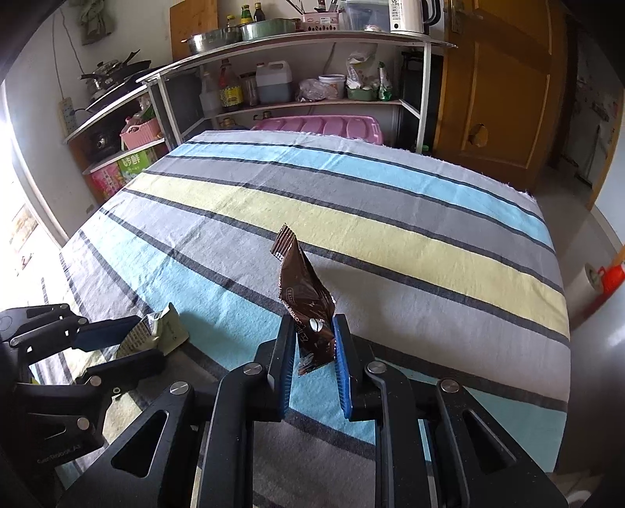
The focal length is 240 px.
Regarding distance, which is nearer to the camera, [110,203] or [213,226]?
[213,226]

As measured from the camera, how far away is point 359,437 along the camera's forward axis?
91 mm

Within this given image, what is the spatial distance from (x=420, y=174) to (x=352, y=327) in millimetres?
190

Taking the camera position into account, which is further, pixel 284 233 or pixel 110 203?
pixel 110 203

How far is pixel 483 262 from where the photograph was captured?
149 mm

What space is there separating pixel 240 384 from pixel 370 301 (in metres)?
0.094

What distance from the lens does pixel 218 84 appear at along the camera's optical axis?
33.29 inches

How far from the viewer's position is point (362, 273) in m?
0.154

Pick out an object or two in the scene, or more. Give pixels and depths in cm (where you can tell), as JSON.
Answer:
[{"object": "pink tub", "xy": [320, 127], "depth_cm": 83.4}, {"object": "brown glossy wrapper", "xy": [303, 289], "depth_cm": 13.0}, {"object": "metal shelf rack", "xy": [423, 97], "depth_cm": 66.0}, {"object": "cream wrapper", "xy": [156, 332], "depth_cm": 12.2}, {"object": "wooden door", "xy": [496, 86]}]

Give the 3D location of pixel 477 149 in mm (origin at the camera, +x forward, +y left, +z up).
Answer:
(862, -806, 550)

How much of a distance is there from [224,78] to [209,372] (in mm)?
1204

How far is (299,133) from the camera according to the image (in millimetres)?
318

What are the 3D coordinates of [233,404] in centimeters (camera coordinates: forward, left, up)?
(6.0, 2.3, -4.2)

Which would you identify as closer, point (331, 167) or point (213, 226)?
point (213, 226)

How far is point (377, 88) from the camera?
86.1 cm

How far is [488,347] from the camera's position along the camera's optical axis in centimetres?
10.9

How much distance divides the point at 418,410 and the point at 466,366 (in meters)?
0.068

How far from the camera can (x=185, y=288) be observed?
0.519ft
